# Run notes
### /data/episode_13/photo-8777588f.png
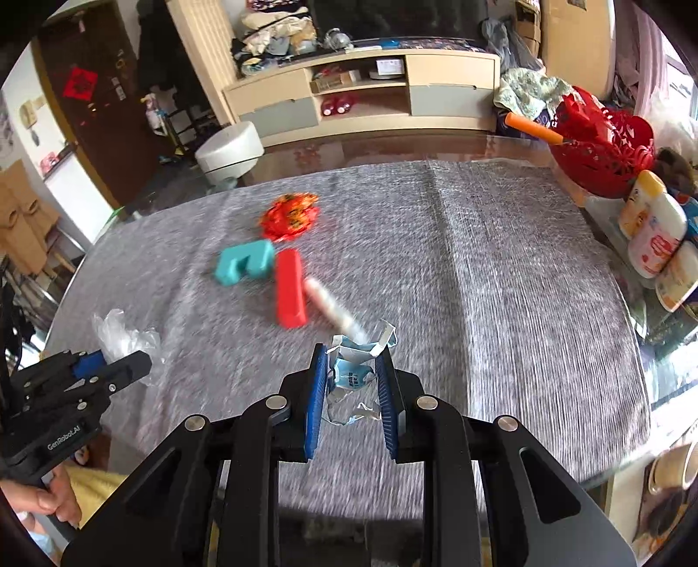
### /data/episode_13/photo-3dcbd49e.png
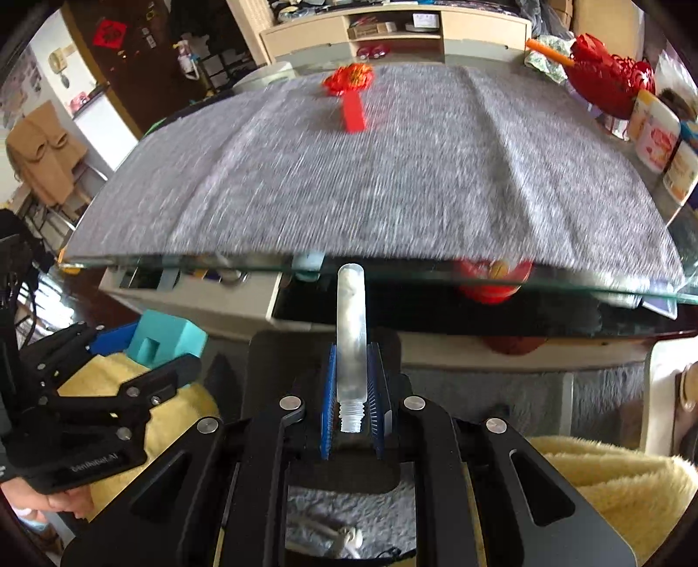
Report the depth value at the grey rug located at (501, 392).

Roughly 0.428 metres.

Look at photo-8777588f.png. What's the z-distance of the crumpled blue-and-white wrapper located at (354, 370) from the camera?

Roughly 0.119 metres.

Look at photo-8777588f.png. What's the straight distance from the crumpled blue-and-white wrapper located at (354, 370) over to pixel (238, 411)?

Roughly 0.138 metres.

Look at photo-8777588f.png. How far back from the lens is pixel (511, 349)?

Roughly 0.183 metres.

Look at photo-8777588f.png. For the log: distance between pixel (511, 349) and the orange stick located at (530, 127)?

Roughly 0.308 metres.

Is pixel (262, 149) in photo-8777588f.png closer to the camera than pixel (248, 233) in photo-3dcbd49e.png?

No.

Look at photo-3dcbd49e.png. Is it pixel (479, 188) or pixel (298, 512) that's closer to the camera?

Pixel (479, 188).

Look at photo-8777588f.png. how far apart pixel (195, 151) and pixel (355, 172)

Roughly 1.969 metres.

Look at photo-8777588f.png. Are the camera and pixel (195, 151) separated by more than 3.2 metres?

No.

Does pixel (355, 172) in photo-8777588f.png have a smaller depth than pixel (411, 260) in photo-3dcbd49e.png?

No.

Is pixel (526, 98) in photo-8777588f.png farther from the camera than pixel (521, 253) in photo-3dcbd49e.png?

Yes.

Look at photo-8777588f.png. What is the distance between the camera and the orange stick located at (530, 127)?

Roughly 0.261 metres.

